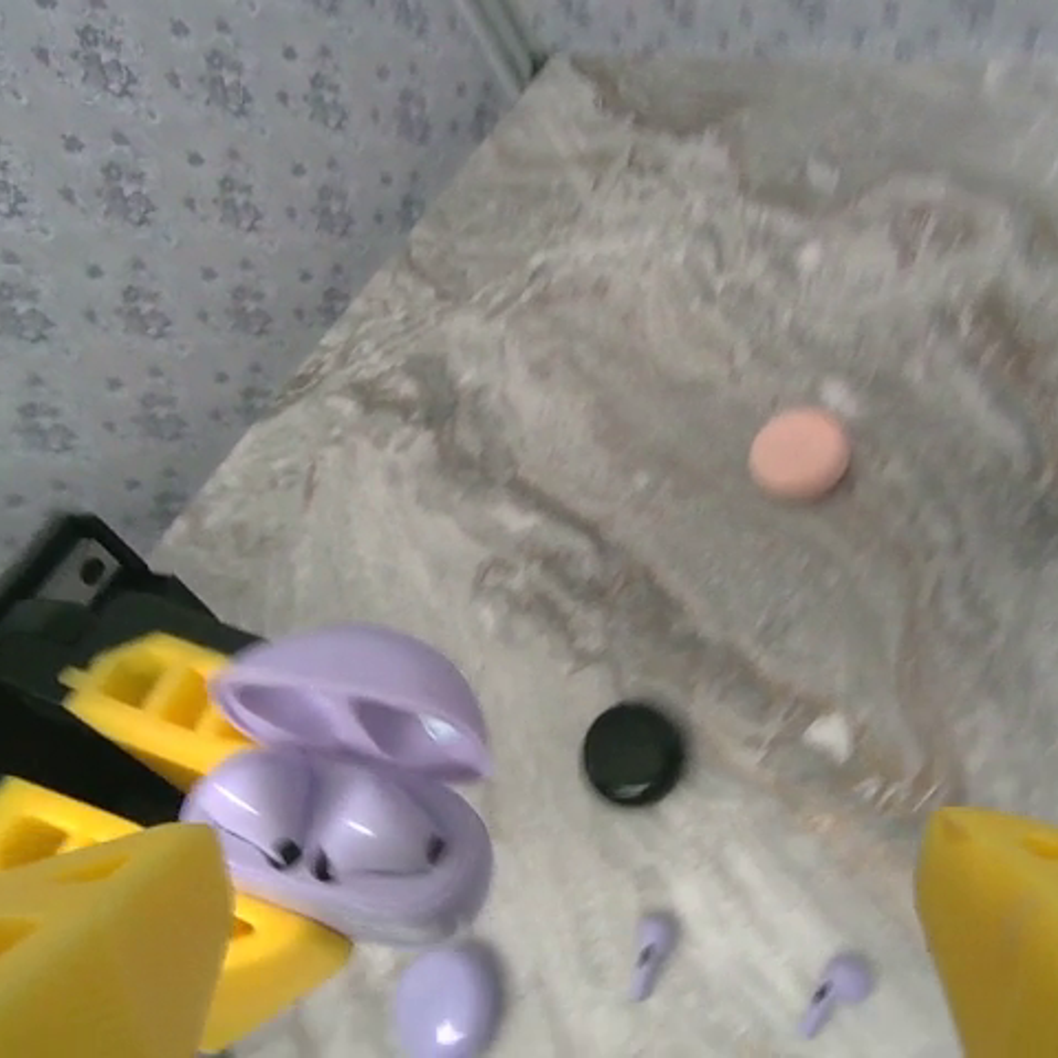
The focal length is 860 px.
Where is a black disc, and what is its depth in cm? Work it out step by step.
Position in the image: (633, 752)
Edge pixels: (580, 753), (686, 753)
Span in pixels = 686 - 580 = 106 px
Real span ~ 4.9 cm
Distance from the camera = focal length * real span / span in pixels = 860 * 4.9 / 106 = 39.8 cm
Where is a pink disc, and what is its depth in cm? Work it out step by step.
Position in the image: (799, 452)
Edge pixels: (751, 447), (849, 458)
Span in pixels = sqrt((849 - 751)**2 + (458 - 447)**2) = 99 px
Real span ~ 4.9 cm
Distance from the camera = focal length * real span / span in pixels = 860 * 4.9 / 99 = 42.6 cm
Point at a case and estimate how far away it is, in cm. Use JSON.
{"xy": [406, 900], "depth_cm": 12.3}
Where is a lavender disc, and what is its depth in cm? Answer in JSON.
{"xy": [446, 1003], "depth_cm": 38.0}
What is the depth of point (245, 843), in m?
0.126
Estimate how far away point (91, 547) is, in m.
0.192
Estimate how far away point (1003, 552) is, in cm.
37.5
